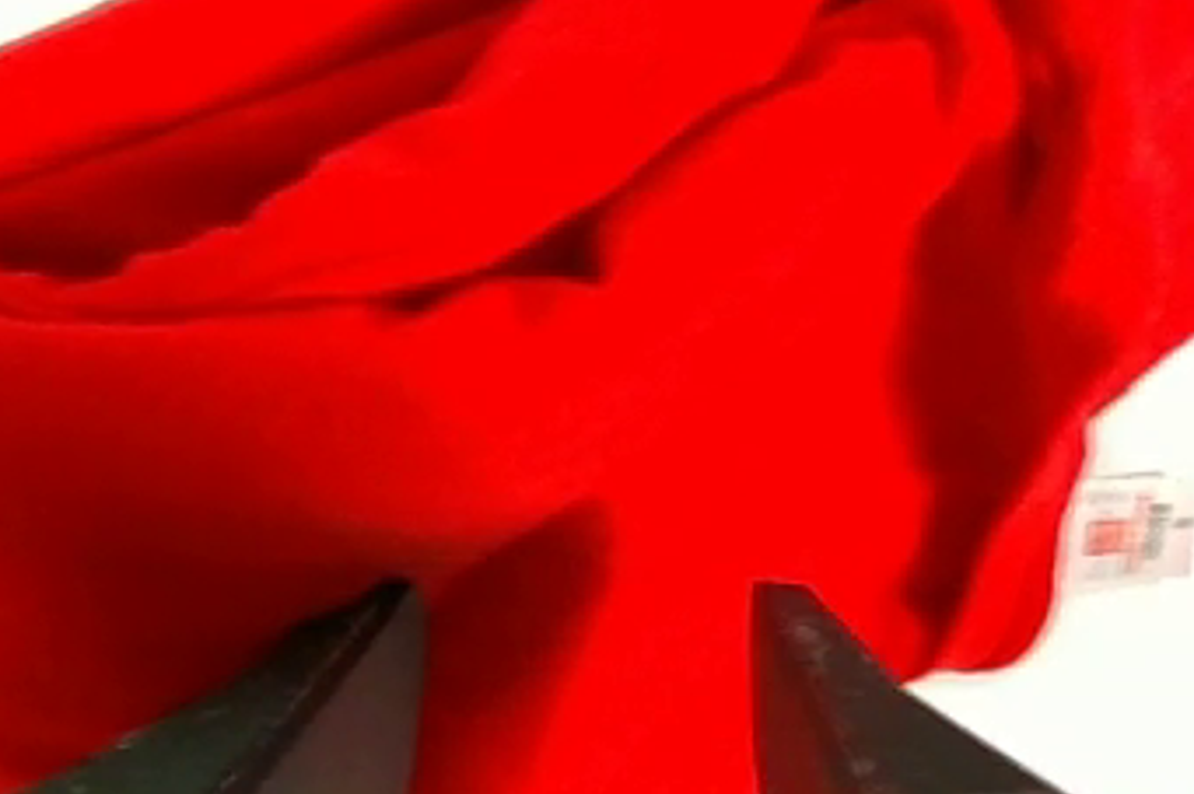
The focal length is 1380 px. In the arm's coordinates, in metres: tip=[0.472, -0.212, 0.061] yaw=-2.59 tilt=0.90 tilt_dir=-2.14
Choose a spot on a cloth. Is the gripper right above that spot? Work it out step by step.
Cloth: pixel (674, 208)
Spot straight below the gripper: (487, 560)
Offset right in the image: about 0.021 m
Offset up in the image: about 0.039 m
Image right, in the arm's axes = (cos(yaw), sin(yaw)) = (cos(-2.59), sin(-2.59)) = (-0.852, -0.524)
Image up, in the arm's axes = (-sin(yaw), cos(yaw)) = (0.524, -0.852)
Move = offset right * image right + offset up * image up = 0.021 * (-0.852, -0.524) + 0.039 * (0.524, -0.852) = (0.003, -0.044) m
Goal = tip + move = (0.472, -0.212) + (0.003, -0.044) = (0.475, -0.256) m
Length of the move = sqrt(0.003^2 + (-0.044)^2) = 0.044 m
Lined up (within 0.02 m)? 0.044 >= 0.02, so no
